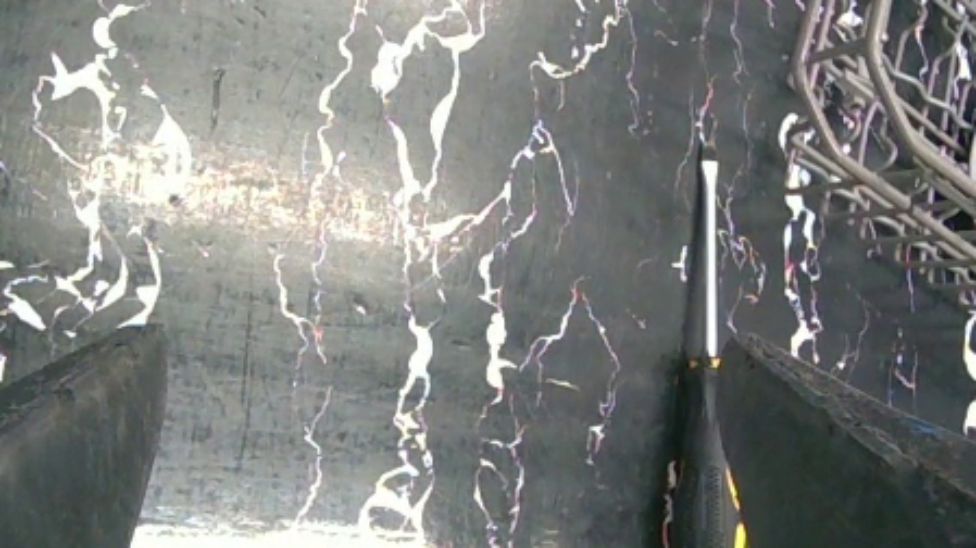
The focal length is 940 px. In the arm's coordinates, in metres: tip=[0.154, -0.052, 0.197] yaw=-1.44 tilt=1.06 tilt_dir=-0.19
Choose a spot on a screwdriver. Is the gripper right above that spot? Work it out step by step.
Screwdriver: at (703, 512)
Spot straight below the gripper: (172, 344)
Gap right in the picture ≈ 0.212 m
Gap up in the picture ≈ -0.070 m
Picture right, in the arm's axes = (cos(yaw), sin(yaw)) = (cos(-1.44), sin(-1.44)) = (0.130, -0.991)
Picture up, in the arm's axes = (-sin(yaw), cos(yaw)) = (0.991, 0.130)
Move = gap right × picture right + gap up × picture up = 0.212 × (0.130, -0.991) + (-0.070) × (0.991, 0.130) = (-0.042, -0.219) m
Goal = tip + move = (0.154, -0.052) + (-0.042, -0.219) = (0.112, -0.271) m
Distance to move = √((-0.042)² + (-0.219)²) = 0.223 m
Lined up (within 0.02 m)? 0.223 ≥ 0.02, so no
